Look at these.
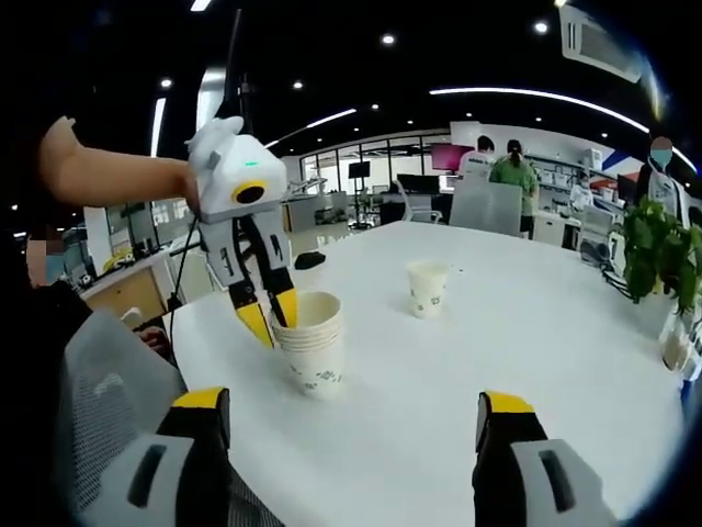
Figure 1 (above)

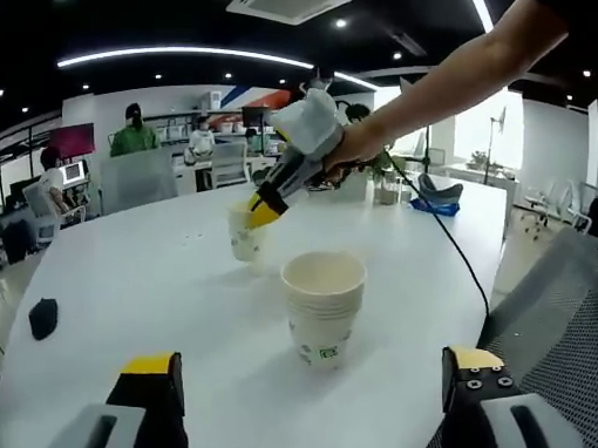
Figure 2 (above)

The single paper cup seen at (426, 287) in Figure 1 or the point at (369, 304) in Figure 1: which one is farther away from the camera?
the point at (369, 304) in Figure 1

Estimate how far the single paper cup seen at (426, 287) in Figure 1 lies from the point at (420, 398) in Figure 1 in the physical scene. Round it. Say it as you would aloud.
seventeen centimetres

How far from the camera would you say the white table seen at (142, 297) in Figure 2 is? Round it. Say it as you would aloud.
thirty-four centimetres

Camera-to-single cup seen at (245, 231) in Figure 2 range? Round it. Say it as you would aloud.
thirty-six centimetres

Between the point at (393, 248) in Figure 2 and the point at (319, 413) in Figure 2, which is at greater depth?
the point at (393, 248) in Figure 2

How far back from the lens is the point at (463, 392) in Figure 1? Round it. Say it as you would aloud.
twenty-three centimetres

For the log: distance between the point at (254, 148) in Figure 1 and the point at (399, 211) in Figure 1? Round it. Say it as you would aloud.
four hundred forty-four centimetres

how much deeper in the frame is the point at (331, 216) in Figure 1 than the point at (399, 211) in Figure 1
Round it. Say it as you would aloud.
one hundred eight centimetres

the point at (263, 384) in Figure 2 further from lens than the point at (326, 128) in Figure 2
no

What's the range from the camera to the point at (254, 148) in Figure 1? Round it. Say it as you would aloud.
fifteen centimetres

